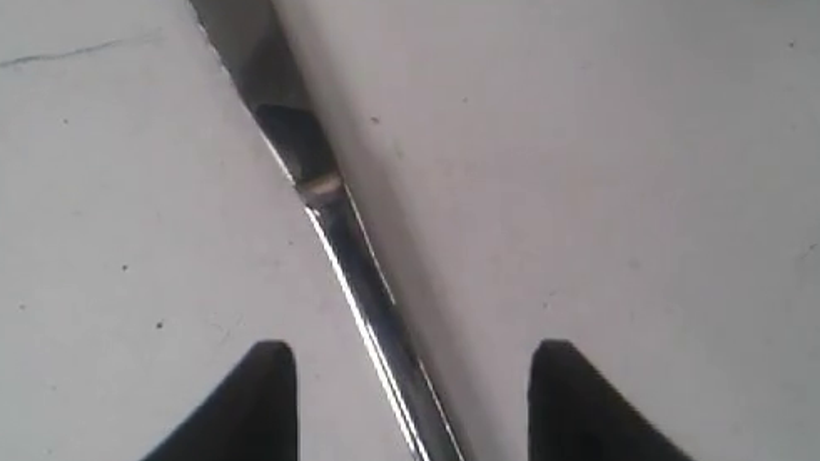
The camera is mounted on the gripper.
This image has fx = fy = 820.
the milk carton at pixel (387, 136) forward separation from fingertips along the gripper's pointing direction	not in view
